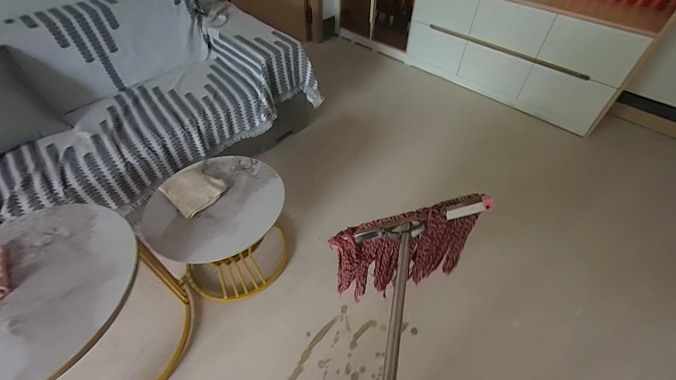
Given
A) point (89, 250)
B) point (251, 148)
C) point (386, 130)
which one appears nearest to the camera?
point (89, 250)

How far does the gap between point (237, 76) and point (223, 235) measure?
0.862 m

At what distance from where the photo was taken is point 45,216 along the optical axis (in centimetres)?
101.7

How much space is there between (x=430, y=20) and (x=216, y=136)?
1.643m

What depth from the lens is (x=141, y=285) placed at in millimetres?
1240

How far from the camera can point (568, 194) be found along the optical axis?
1.613 metres

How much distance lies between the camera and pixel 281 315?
1.229 m

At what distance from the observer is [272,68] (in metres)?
1.510

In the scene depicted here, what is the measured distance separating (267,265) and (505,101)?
5.977 feet

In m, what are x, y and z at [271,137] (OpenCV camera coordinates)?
(-0.373, -0.296, 1.770)

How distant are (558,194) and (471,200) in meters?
1.189

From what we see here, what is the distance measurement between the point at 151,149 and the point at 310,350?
1.031m

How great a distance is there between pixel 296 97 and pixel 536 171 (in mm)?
1367

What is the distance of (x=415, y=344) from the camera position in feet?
3.736

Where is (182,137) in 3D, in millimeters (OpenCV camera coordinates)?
(-685, -230, 1388)

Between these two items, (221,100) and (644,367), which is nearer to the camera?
(644,367)

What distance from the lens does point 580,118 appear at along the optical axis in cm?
183.3

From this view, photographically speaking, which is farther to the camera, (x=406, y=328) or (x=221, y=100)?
(x=221, y=100)

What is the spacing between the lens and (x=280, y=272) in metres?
1.338

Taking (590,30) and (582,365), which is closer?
(582,365)

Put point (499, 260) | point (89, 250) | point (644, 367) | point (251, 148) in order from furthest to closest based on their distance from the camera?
point (251, 148) > point (499, 260) > point (644, 367) > point (89, 250)

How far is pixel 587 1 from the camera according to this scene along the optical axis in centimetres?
185.6

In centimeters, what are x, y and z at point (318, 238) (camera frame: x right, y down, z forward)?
(-8.7, 21.6, 139.4)
